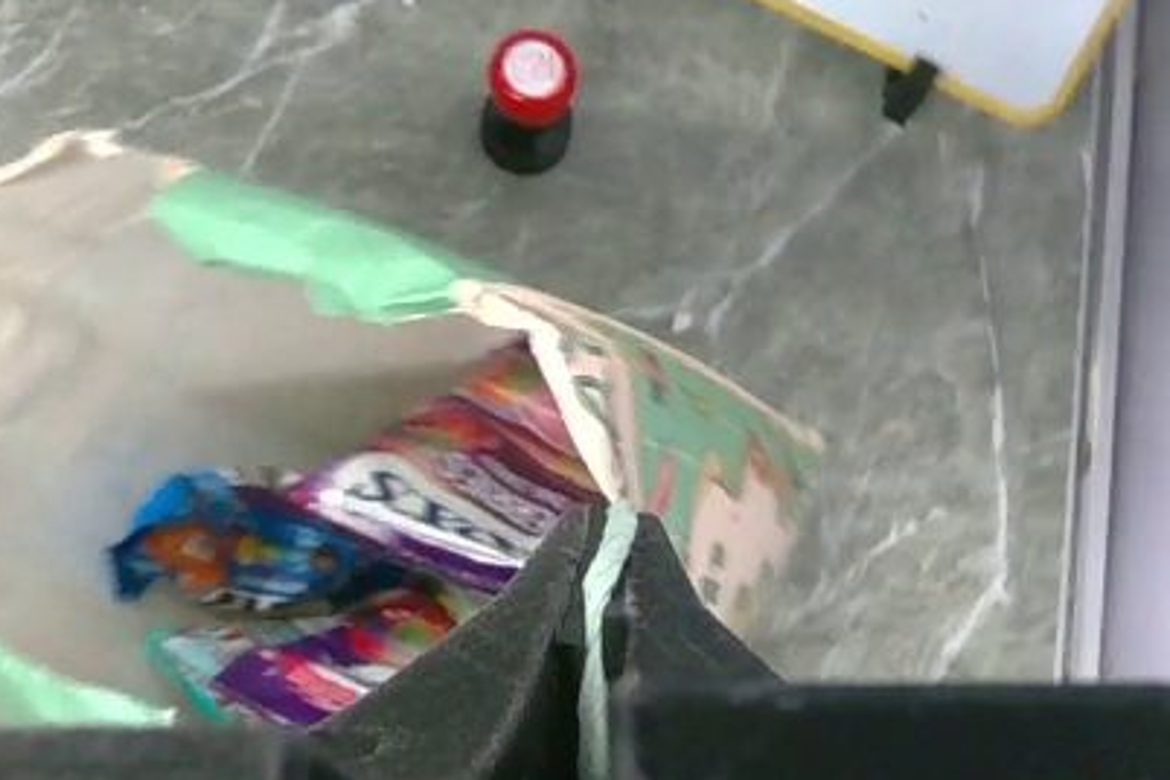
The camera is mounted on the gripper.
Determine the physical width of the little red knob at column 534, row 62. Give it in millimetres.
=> Somewhere near 31 millimetres.
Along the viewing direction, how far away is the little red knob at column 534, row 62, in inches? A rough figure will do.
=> Roughly 18 inches from the viewpoint.
